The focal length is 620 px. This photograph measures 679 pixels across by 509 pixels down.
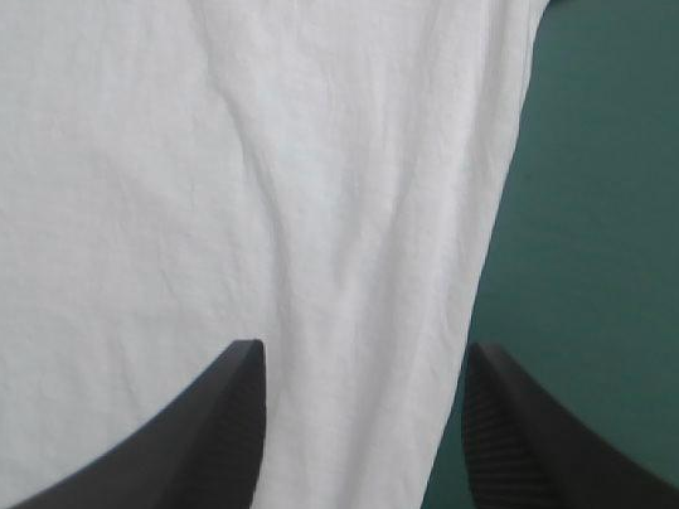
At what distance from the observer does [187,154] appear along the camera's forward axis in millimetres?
284

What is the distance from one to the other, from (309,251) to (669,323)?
0.511ft

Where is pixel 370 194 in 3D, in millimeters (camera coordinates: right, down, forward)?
(14, -27, 276)

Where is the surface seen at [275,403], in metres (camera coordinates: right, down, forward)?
(-0.028, 0.065, 0.275)

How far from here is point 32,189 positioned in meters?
0.29

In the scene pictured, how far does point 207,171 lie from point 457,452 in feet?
0.54

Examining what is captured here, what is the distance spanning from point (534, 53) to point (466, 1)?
0.126 ft

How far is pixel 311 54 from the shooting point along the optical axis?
27.8 cm

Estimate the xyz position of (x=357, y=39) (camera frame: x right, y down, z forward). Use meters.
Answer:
(0.008, -0.097, 0.278)

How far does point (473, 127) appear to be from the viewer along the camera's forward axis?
0.27 metres

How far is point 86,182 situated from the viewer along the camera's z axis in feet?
0.94

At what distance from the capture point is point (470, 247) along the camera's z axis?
0.888 feet

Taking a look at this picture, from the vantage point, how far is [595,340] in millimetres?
264

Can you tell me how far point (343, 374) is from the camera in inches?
10.82

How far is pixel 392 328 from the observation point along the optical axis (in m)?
0.27

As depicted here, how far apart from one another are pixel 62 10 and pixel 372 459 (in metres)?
0.25

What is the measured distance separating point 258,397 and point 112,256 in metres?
0.19

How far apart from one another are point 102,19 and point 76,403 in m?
0.17
